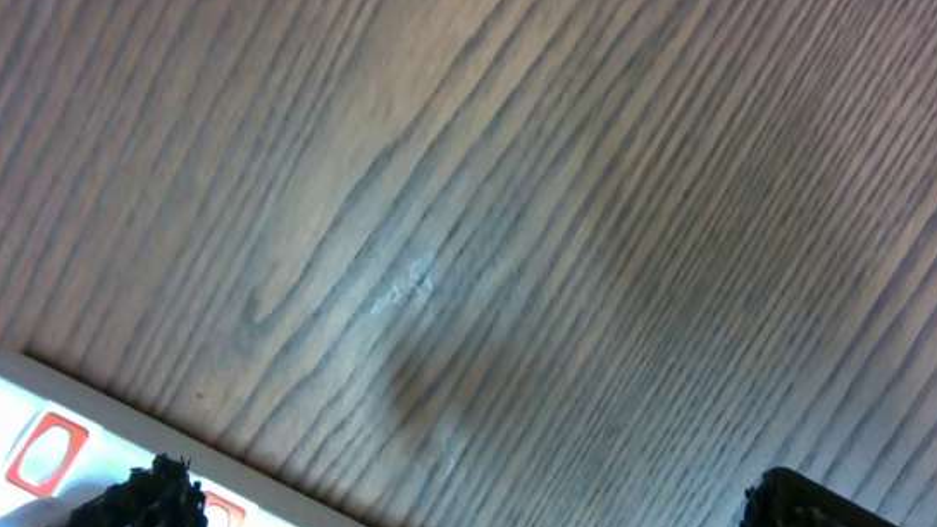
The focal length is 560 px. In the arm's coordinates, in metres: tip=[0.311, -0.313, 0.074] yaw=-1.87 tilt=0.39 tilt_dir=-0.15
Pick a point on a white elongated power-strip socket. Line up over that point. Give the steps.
White elongated power-strip socket: pixel (42, 440)
Where the gripper would land: (504, 389)
Gap right in the image ≈ -0.137 m
Gap up in the image ≈ -0.014 m
Image right, in the arm's axes = (cos(yaw), sin(yaw)) = (cos(-1.87), sin(-1.87)) = (-0.295, -0.956)
Image up, in the arm's axes = (-sin(yaw), cos(yaw)) = (0.956, -0.295)
Move = gap right * image right + gap up * image up = -0.137 * (-0.295, -0.956) + (-0.014) * (0.956, -0.295) = (0.027, 0.135) m
Goal = tip + move = (0.311, -0.313) + (0.027, 0.135) = (0.338, -0.178) m
Length of the move = sqrt(0.027^2 + 0.135^2) = 0.138 m
Lined up before the move (within 0.02 m)? 0.138 >= 0.02, so no
